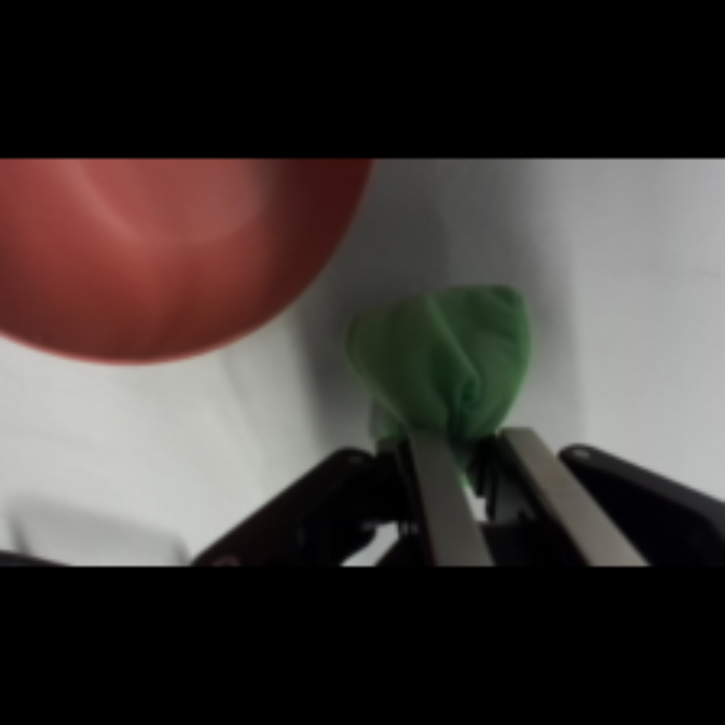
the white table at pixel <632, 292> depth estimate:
17.6 cm.
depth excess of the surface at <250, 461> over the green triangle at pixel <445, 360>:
7.7 cm.
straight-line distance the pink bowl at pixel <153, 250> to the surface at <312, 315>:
7.2 cm.
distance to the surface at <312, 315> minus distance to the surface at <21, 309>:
4.8 cm.
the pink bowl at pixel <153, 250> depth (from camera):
16.8 cm.
